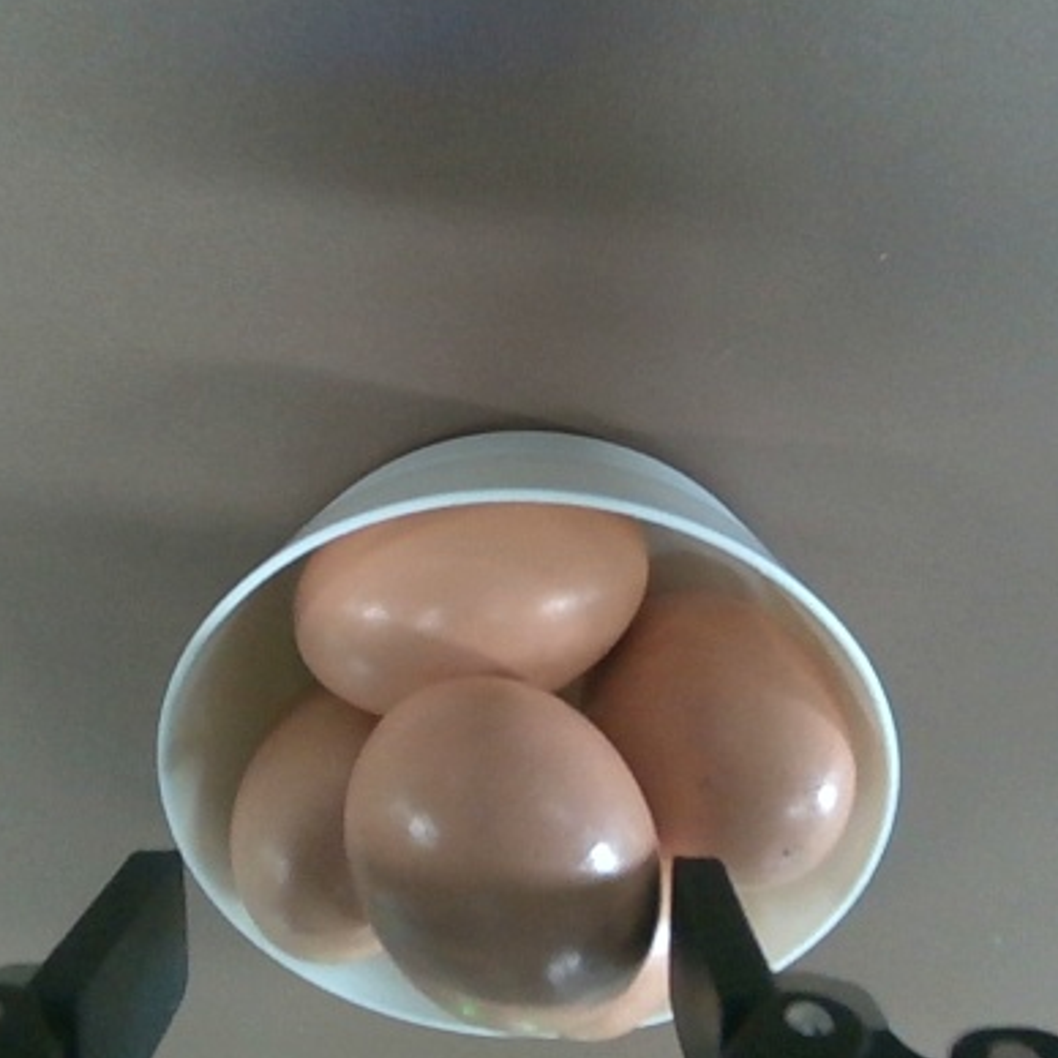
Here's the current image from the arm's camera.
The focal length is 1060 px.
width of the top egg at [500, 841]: 4.0 cm.
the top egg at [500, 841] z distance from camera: 13.2 cm.
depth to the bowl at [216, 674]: 17.3 cm.
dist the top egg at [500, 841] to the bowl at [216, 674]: 6.3 cm.
